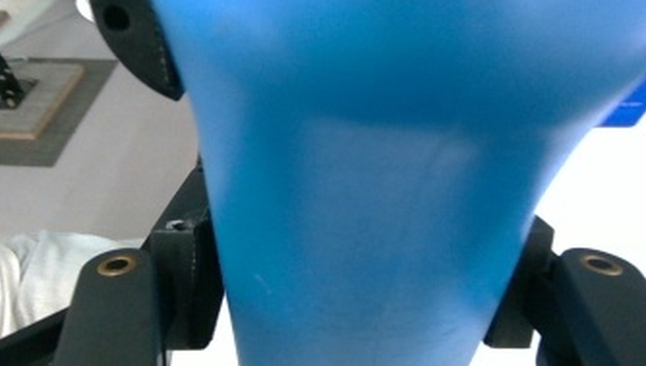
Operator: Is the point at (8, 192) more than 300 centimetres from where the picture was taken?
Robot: Nope
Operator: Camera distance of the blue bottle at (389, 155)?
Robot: Approximately 4.4 centimetres
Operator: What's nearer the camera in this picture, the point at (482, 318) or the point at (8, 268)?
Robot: The point at (482, 318)
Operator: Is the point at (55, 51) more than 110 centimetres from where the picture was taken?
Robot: Yep
